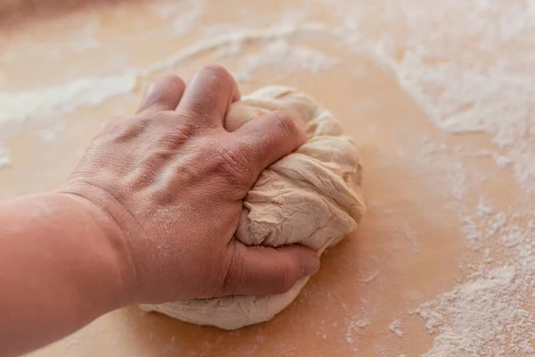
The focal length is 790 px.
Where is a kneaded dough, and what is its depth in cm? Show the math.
Location: (286, 203)
Edges: (227, 328), (329, 112)
Span in the image = √((329 − 227)² + (328 − 112)²) = 239 px
Physical span ≈ 13.5 cm
Distance = focal length × physical span / span in the image = 790 × 13.5 / 239 = 44.6 cm
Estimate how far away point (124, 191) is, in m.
0.405
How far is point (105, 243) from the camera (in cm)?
37.5
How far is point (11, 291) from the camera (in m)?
0.341
